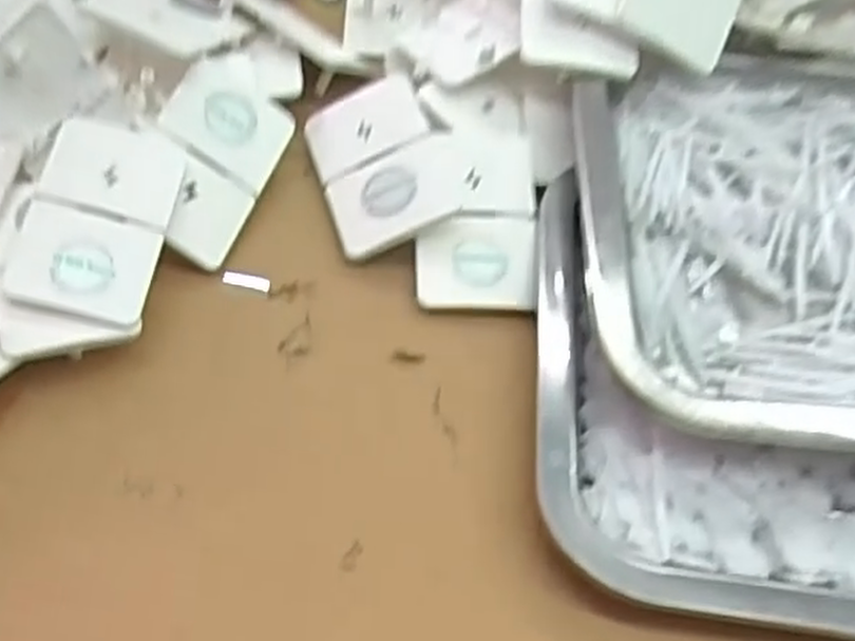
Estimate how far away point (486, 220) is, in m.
0.361
